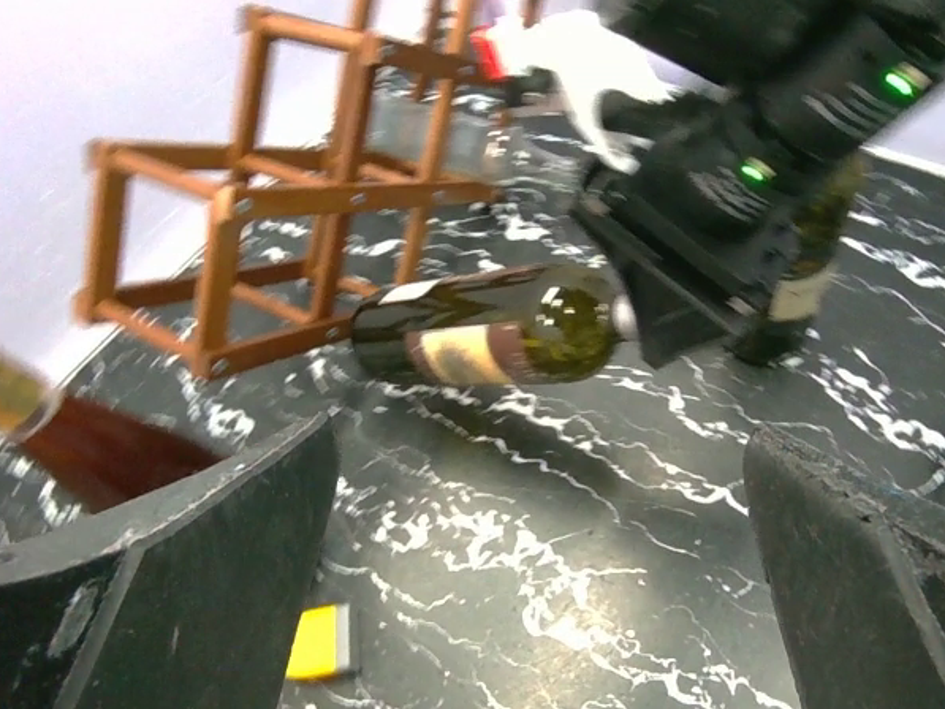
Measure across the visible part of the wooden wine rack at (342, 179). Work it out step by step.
Physical size ≈ 35.3 cm
Edges: (121, 327), (471, 17)
Size in pixels = √((471 - 121)² + (327 - 17)²) = 468 px
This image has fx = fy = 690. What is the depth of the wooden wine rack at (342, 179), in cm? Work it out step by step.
Depth = focal length × physical size / size in pixels = 690 × 35.3 / 468 = 52.0 cm
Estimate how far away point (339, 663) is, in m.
0.455
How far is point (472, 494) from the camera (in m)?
0.531
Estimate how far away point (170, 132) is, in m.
0.664
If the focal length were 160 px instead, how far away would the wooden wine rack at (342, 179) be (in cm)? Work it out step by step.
Depth = focal length × physical size / size in pixels = 160 × 35.3 / 468 = 12.1 cm
